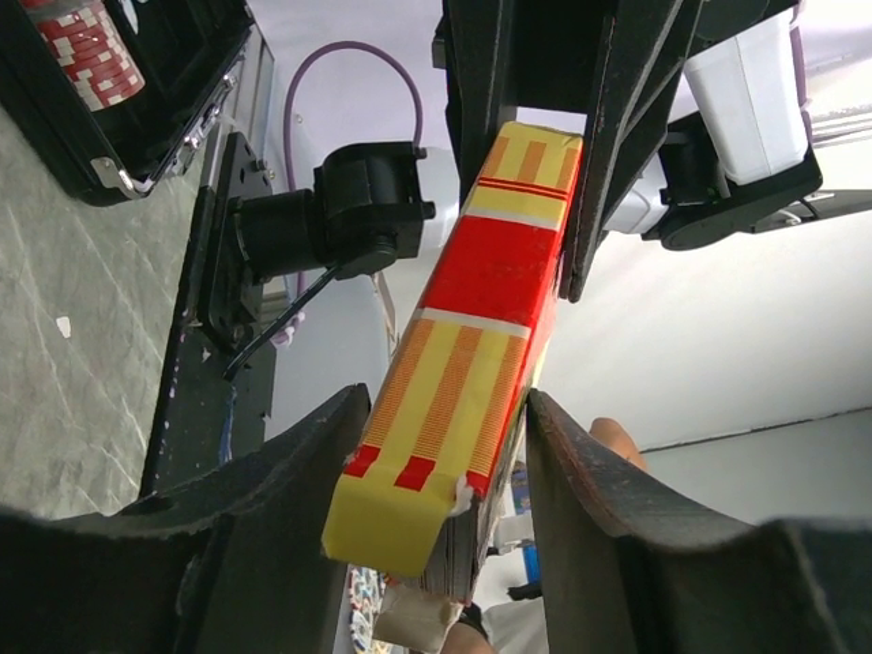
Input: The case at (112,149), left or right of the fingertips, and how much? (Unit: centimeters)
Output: Best guess: 15.8 cm left.
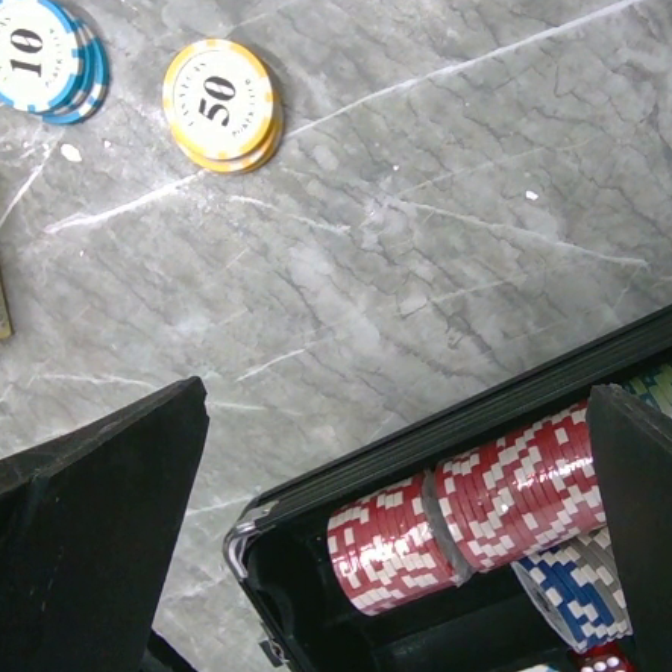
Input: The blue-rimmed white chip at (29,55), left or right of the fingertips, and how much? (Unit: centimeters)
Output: Best guess: 13.2 cm left.
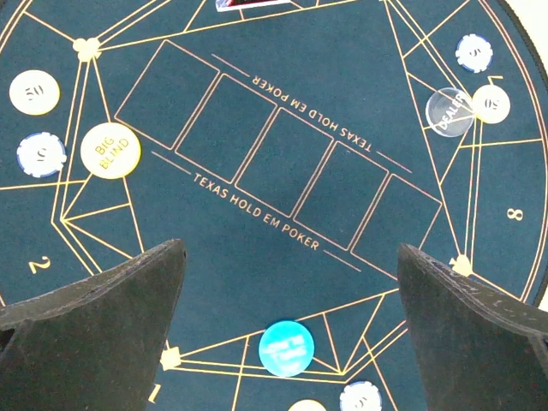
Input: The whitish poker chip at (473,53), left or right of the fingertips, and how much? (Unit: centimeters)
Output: Best guess: 17.8 cm right.
